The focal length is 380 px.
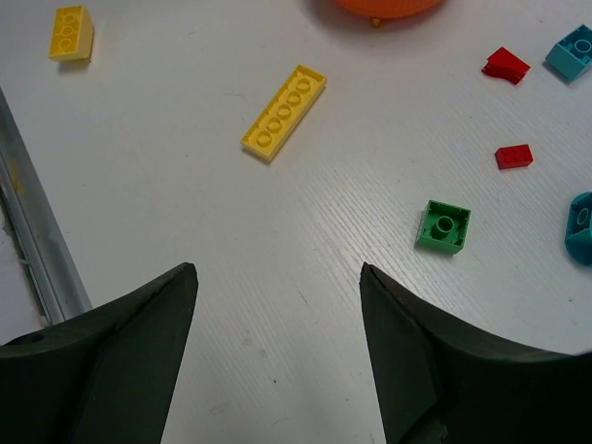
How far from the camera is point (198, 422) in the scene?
0.921 feet

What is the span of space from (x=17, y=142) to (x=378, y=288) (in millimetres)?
424

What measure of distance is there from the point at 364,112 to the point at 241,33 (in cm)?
15.8

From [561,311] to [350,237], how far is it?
0.543 ft

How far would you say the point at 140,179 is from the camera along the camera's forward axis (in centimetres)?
35.4

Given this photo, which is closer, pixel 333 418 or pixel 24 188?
pixel 333 418

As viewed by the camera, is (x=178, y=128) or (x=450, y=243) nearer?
(x=450, y=243)

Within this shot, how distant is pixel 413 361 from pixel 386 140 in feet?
0.91

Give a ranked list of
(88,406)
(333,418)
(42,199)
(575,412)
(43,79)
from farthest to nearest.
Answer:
(43,79), (42,199), (333,418), (88,406), (575,412)

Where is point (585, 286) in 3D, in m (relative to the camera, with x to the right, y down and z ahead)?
(0.218, 0.048, 0.284)

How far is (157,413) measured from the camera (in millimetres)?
108

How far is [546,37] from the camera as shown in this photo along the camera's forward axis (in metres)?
0.36

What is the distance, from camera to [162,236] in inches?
13.11

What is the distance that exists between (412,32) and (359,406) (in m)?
0.34

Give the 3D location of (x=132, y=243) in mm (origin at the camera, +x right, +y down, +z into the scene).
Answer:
(-144, 19, 334)

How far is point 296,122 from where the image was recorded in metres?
0.35

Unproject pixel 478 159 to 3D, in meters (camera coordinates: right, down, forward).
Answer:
(0.156, -0.053, 0.324)

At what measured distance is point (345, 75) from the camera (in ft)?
1.20

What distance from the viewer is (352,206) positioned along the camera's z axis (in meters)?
0.32

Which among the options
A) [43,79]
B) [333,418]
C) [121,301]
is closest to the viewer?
[121,301]

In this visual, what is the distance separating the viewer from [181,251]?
0.33 m

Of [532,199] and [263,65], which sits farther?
[263,65]

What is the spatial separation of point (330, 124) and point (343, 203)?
0.256 feet
